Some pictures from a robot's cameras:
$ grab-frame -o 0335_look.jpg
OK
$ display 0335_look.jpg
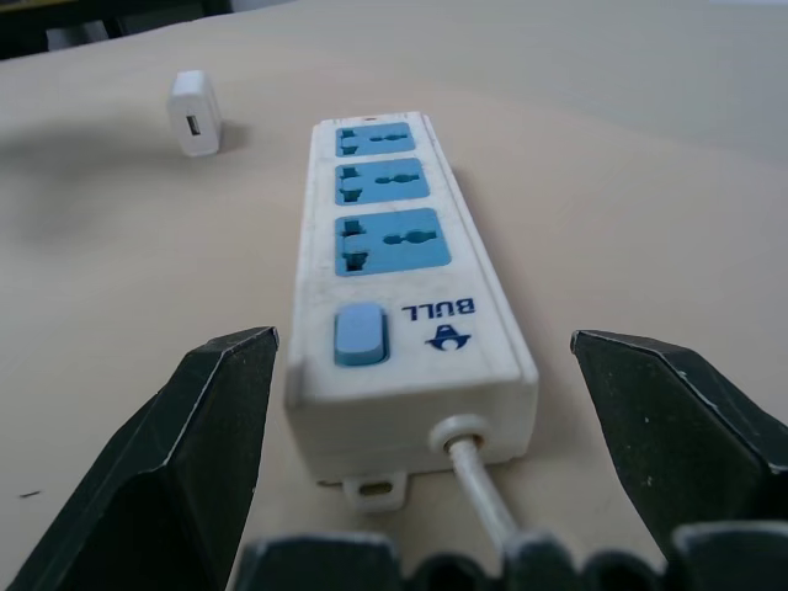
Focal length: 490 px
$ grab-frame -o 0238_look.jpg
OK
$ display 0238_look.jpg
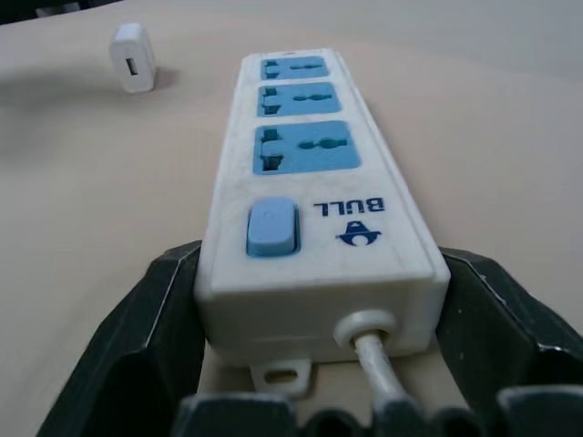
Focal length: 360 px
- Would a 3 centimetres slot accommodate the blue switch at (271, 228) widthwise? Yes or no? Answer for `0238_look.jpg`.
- Yes.
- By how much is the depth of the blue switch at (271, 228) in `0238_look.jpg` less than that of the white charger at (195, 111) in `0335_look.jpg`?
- 19.8 centimetres.
